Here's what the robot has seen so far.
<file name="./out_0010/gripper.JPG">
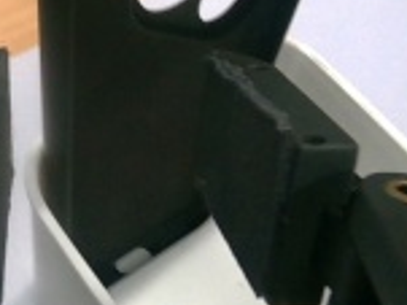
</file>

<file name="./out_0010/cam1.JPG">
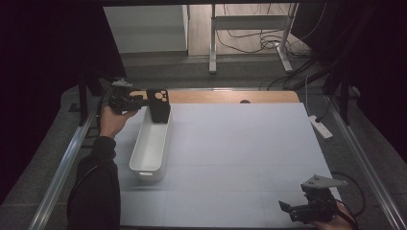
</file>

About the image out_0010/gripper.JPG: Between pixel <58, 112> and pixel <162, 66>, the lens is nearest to pixel <58, 112>.
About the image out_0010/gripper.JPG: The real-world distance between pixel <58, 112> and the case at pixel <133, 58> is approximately 2 cm.
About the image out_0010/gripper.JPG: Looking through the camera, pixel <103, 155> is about 16 cm away.
